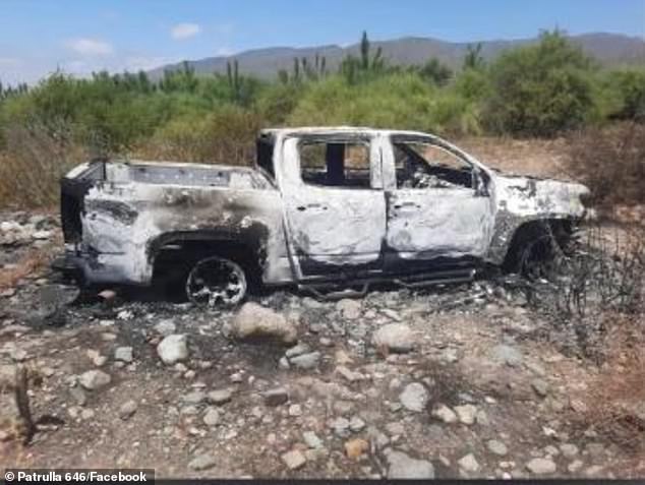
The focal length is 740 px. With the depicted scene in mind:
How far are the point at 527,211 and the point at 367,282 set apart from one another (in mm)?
1737

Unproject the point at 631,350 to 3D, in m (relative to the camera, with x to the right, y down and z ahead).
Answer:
(2.40, 0.84, 5.73)

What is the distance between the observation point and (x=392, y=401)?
5.00m

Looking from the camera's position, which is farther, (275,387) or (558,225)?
(558,225)

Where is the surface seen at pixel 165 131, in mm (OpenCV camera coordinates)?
(-4304, -3036, 20156)

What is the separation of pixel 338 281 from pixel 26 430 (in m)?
3.11

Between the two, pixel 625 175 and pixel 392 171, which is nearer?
pixel 392 171

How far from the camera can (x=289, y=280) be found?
6.66 metres

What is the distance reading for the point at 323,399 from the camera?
5.00 m

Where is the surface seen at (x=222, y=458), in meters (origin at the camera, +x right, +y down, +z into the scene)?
(-0.60, 1.30, 4.42)

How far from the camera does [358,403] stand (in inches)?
196

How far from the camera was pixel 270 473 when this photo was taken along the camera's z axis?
429cm

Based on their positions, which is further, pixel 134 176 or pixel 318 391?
pixel 134 176

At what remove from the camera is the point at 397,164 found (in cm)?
784

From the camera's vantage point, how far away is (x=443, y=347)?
5.77 meters

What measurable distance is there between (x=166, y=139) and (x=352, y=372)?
11.0 metres

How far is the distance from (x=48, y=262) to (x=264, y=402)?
3917 millimetres

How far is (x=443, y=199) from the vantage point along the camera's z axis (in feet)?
22.6

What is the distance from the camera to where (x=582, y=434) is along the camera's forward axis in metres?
4.72

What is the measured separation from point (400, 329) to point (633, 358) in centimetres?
177

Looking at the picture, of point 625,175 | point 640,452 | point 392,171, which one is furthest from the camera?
point 625,175

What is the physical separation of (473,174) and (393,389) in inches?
111

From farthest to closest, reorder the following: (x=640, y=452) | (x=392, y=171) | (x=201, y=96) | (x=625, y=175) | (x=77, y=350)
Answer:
(x=201, y=96) → (x=625, y=175) → (x=392, y=171) → (x=77, y=350) → (x=640, y=452)
